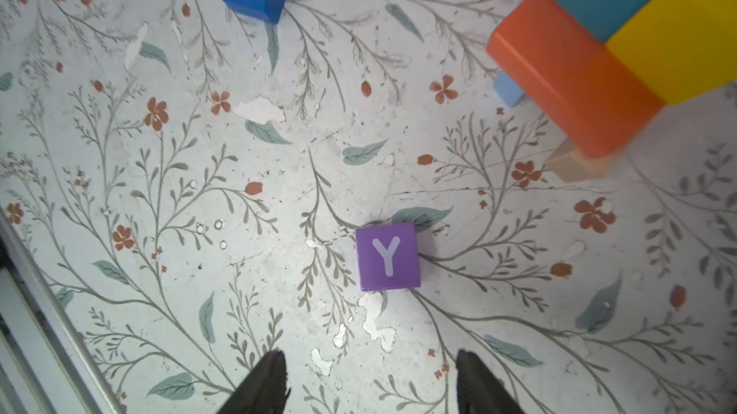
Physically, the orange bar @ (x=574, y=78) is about 2 in in length.
